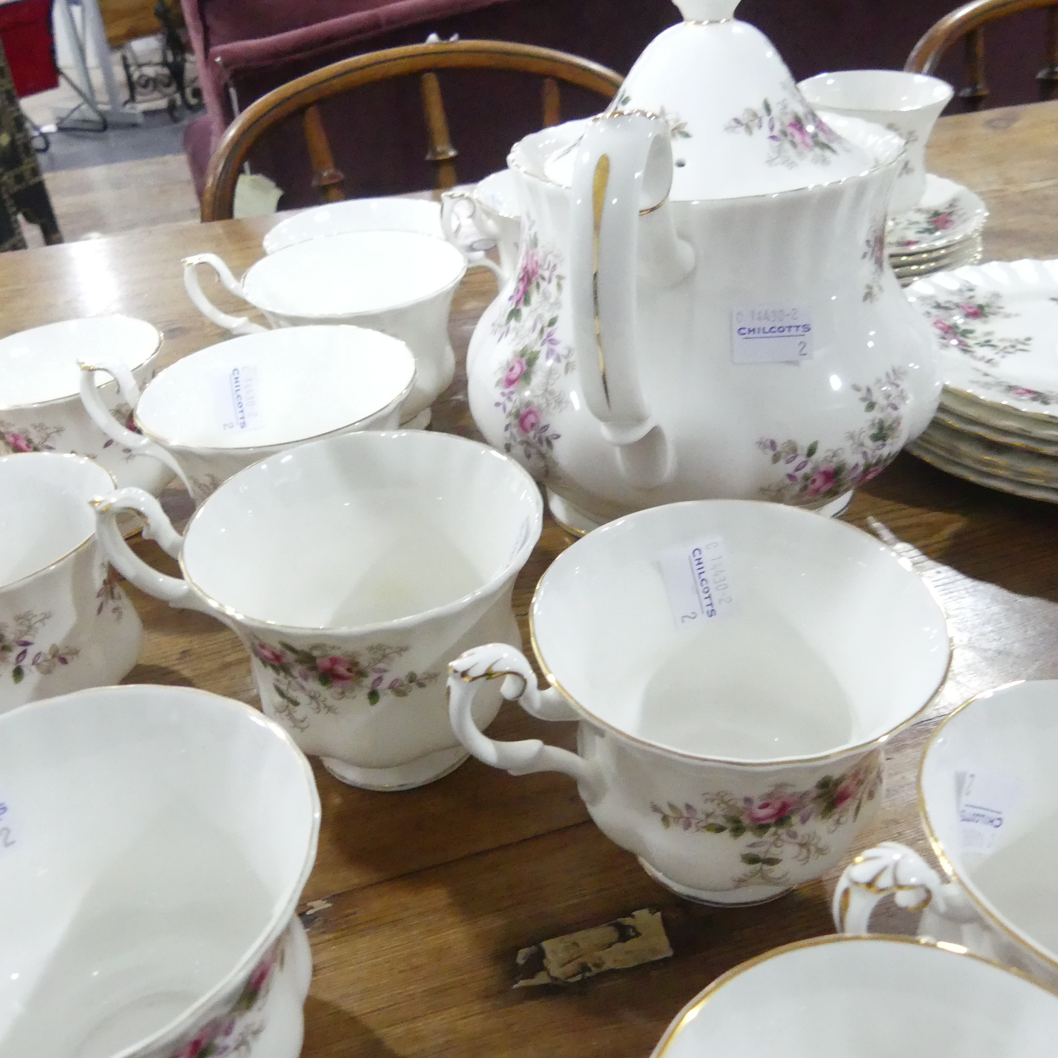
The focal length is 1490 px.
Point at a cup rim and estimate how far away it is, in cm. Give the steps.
Location: (735, 760)
Edges: (532, 648), (945, 680)
Apparent size = sqrt((945 - 532)^2 + (680 - 648)^2) = 414 px
Physical size ≈ 8.1 cm
Depth = focal length * physical size / apparent size = 1490 * 8.1 / 414 = 29.2 cm
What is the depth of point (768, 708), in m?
0.371
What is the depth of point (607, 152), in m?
0.318
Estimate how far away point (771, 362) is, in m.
0.362
